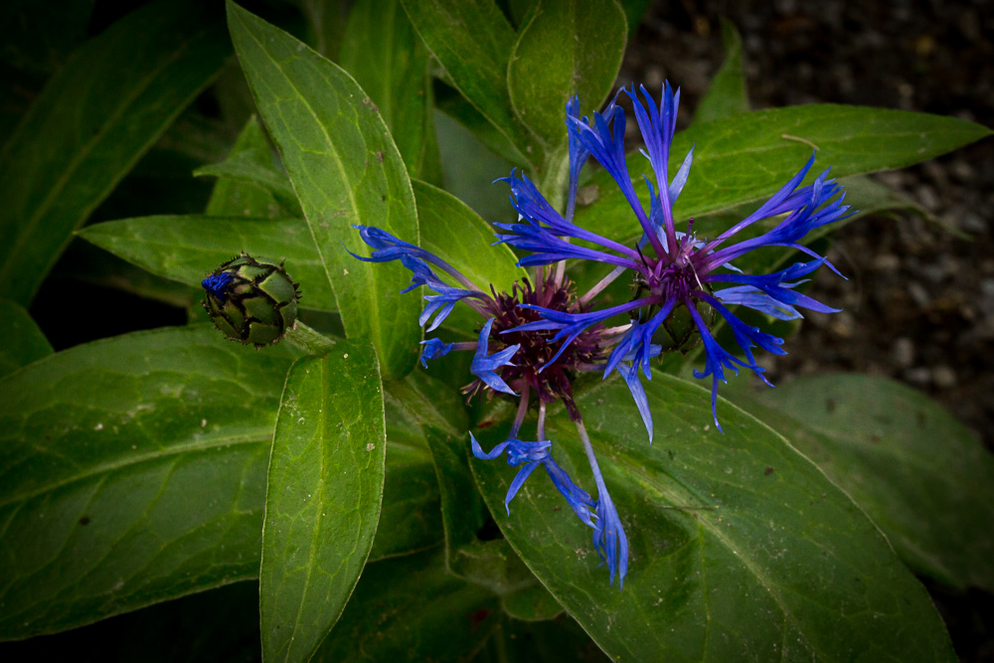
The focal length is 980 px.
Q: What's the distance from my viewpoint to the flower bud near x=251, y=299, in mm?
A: 168 millimeters
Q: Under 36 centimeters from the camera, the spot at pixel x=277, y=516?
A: Yes
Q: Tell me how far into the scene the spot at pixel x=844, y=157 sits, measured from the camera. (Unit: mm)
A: 205 millimeters
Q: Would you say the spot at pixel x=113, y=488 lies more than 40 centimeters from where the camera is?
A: No
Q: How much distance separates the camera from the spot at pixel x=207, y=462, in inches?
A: 8.2 inches
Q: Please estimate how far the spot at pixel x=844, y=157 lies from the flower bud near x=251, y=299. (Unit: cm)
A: 12.4 centimeters
